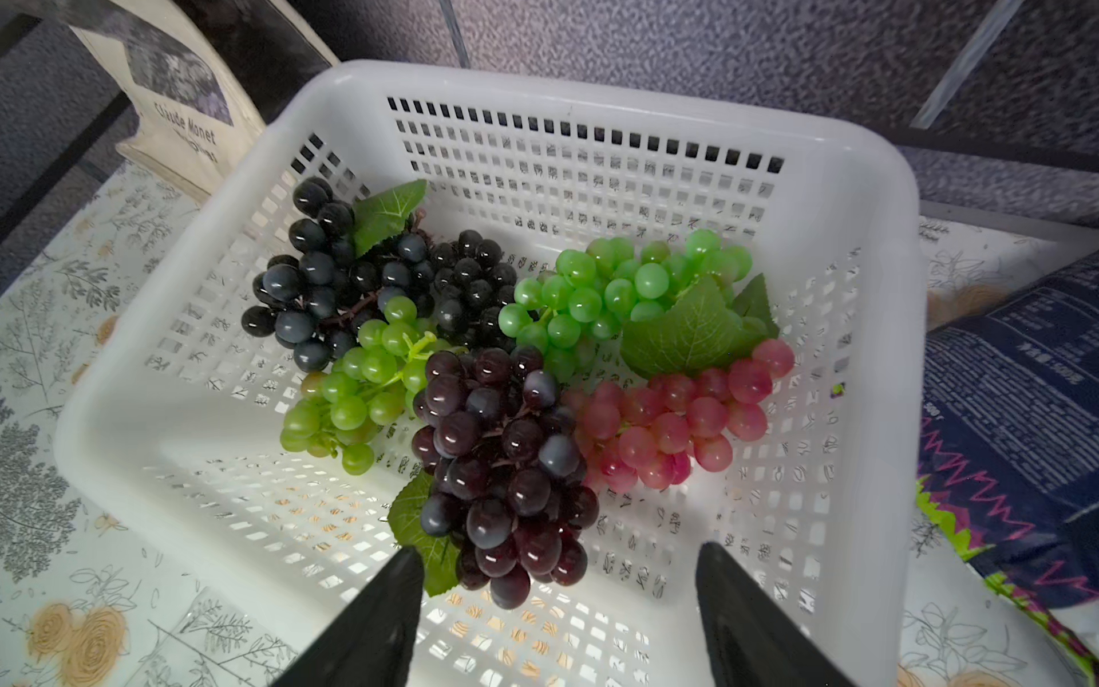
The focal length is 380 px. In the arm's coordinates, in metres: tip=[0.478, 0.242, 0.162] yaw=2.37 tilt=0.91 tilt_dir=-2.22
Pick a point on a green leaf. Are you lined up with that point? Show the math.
Green leaf: pixel (437, 549)
Spot straight below the gripper: (585, 554)
Gap right in the picture ~ -0.066 m
Gap up in the picture ~ 0.002 m
Picture right, in the arm's axes = (cos(yaw), sin(yaw)) = (cos(2.37), sin(2.37)) = (-0.717, 0.697)
Picture up, in the arm's axes = (-sin(yaw), cos(yaw)) = (-0.697, -0.717)
Move = gap right * picture right + gap up * picture up = -0.066 * (-0.717, 0.697) + 0.002 * (-0.697, -0.717) = (0.046, -0.047) m
Target = tip + move = (0.478, 0.242) + (0.046, -0.047) = (0.524, 0.195) m
Length of the move = sqrt(0.046**2 + (-0.047)**2) = 0.066 m
Lined up (within 0.02 m)? 0.066 >= 0.02, so no
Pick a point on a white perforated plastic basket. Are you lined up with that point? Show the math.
White perforated plastic basket: pixel (551, 165)
Spot straight below the gripper: (585, 554)
Gap right in the picture ~ -0.015 m
Gap up in the picture ~ 0.214 m
Picture right, in the arm's axes = (cos(yaw), sin(yaw)) = (cos(2.37), sin(2.37)) = (-0.717, 0.697)
Picture up, in the arm's axes = (-sin(yaw), cos(yaw)) = (-0.697, -0.717)
Move = gap right * picture right + gap up * picture up = -0.015 * (-0.717, 0.697) + 0.214 * (-0.697, -0.717) = (-0.138, -0.164) m
Target = tip + move = (0.478, 0.242) + (-0.138, -0.164) = (0.340, 0.078) m
Length of the move = sqrt((-0.138)**2 + (-0.164)**2) = 0.214 m
Lined up (within 0.02 m)? 0.214 >= 0.02, so no
